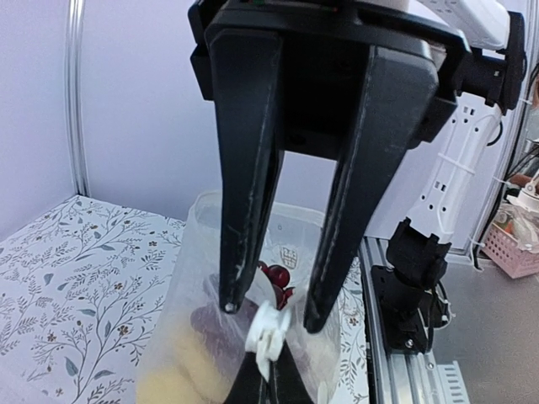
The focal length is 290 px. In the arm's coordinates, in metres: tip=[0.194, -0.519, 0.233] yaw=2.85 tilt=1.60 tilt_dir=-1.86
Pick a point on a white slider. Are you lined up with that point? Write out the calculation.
White slider: at (268, 331)
Going straight down, the gripper lands: below the image
Gap right in the image ≈ 0.000 m
Gap up in the image ≈ -0.005 m (measured in the arm's xy plane; from this camera angle, the point appears above the landing spot)
Image right, in the arm's axes = (cos(yaw), sin(yaw)) = (cos(2.85), sin(2.85)) = (-0.958, 0.287)
Image up, in the arm's axes = (-sin(yaw), cos(yaw)) = (-0.287, -0.958)
Move = gap right × image right + gap up × image up = 0.000 × (-0.958, 0.287) + (-0.005) × (-0.287, -0.958) = (0.001, 0.005) m
Goal = tip + move = (0.194, -0.519) + (0.001, 0.005) = (0.195, -0.514) m
Length of the move = √(0.001² + 0.005²) = 0.005 m
Lined up (within 0.02 m)? 0.005 < 0.02, so yes
